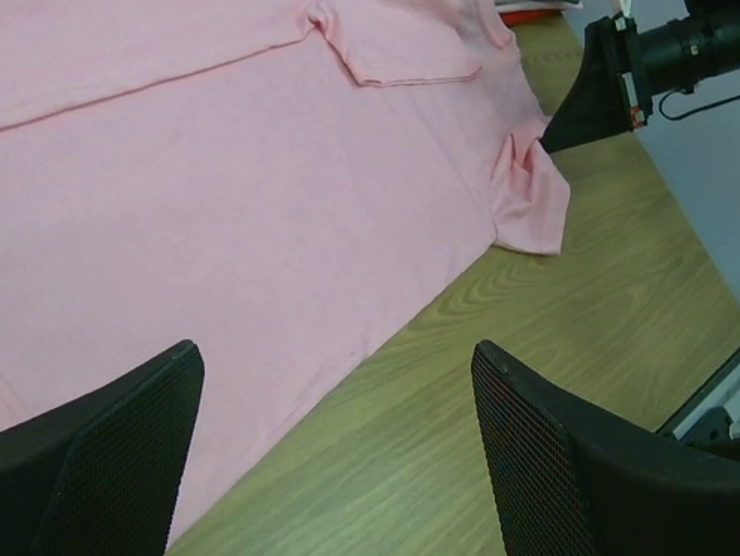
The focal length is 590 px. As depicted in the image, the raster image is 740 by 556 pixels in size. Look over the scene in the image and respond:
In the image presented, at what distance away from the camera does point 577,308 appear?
0.558 metres

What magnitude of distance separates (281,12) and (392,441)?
36.6cm

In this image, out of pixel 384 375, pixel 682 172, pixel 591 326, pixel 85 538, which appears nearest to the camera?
pixel 85 538

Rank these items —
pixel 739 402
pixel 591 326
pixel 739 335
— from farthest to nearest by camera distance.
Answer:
pixel 739 335, pixel 739 402, pixel 591 326

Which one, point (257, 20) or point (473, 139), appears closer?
point (257, 20)

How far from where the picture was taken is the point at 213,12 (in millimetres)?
463

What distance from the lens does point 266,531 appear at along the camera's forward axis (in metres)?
0.334

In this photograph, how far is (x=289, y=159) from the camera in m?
0.443

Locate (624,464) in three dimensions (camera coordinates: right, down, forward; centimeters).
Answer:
(3.1, 2.3, 7.2)

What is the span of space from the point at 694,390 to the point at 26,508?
0.660 metres

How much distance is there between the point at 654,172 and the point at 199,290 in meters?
0.616

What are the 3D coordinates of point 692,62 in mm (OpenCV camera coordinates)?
(273, -183, 497)

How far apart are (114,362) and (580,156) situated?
54.5cm

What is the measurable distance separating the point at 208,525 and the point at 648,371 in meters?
0.447

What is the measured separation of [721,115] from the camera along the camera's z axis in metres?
0.699

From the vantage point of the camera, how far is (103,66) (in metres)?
0.393

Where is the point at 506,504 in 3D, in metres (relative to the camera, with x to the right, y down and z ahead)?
(0.028, 0.046, 0.119)

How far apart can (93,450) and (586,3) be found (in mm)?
855

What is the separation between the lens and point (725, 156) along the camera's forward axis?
2.323 ft

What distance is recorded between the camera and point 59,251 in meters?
0.332

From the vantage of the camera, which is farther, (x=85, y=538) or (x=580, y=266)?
(x=580, y=266)

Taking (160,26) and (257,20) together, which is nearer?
(160,26)

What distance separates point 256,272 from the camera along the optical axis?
1.286 feet
